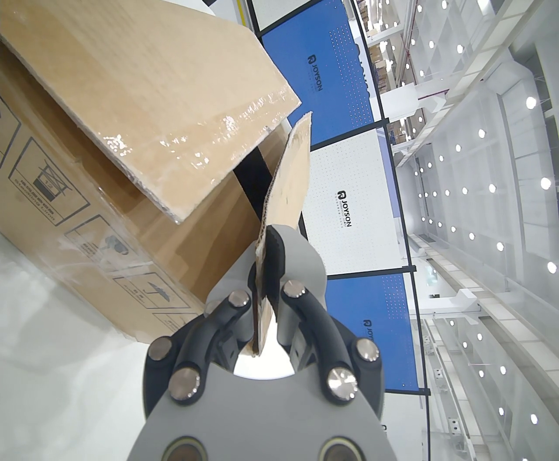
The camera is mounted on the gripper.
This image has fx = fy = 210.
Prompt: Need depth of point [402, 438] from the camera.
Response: It's roughly 2262 millimetres from the lens.

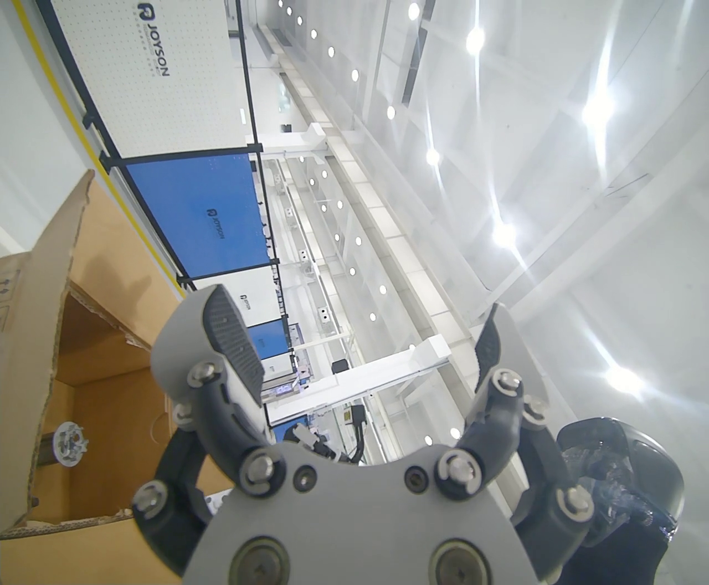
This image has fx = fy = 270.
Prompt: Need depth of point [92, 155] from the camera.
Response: It's roughly 1705 millimetres from the lens.

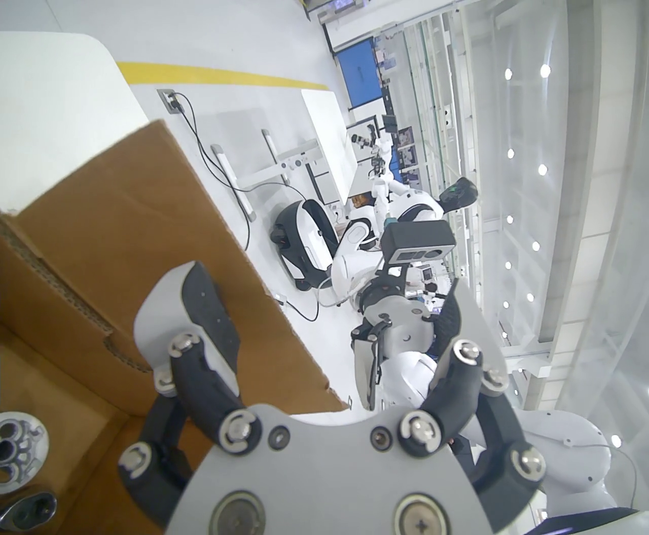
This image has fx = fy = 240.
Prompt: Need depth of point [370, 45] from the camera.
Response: It's roughly 5057 millimetres from the lens.

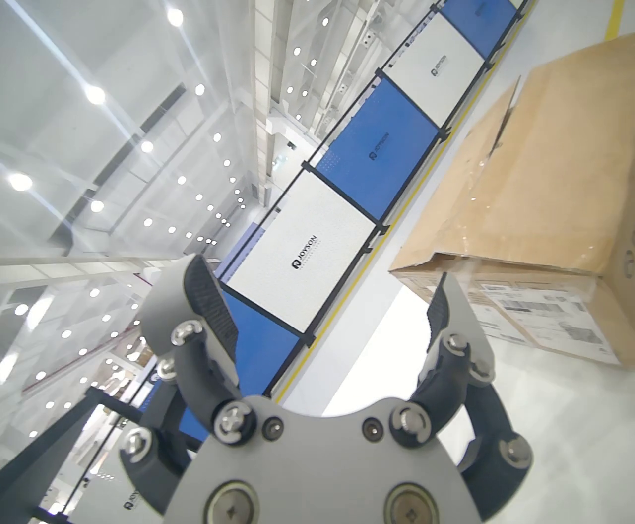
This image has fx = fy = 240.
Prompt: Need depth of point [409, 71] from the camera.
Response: It's roughly 2645 millimetres from the lens.

